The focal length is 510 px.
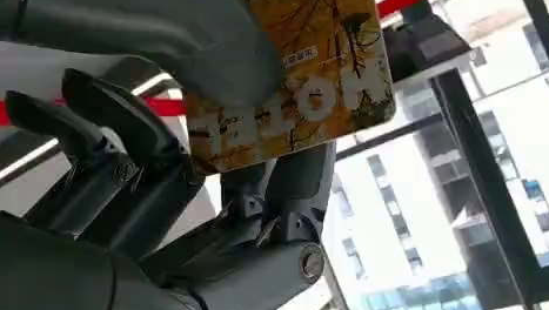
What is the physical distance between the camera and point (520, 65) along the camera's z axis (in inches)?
122.04

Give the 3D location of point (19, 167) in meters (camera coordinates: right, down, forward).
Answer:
(-1.935, 0.093, 3.831)

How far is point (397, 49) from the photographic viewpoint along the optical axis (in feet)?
3.25

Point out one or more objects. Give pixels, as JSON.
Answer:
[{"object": "card", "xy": [292, 15]}]

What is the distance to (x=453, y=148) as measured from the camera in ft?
11.25

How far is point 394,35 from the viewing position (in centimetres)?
107.7

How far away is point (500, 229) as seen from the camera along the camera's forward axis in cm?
315.8

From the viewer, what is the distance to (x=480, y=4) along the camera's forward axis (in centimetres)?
318.3

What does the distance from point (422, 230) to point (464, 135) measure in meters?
0.79

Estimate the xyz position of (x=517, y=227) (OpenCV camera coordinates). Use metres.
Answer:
(1.501, 0.446, 3.138)

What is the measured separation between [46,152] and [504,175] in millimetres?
3182

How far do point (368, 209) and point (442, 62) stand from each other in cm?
292.1

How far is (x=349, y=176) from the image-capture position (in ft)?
12.43

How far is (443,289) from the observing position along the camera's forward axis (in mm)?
3604
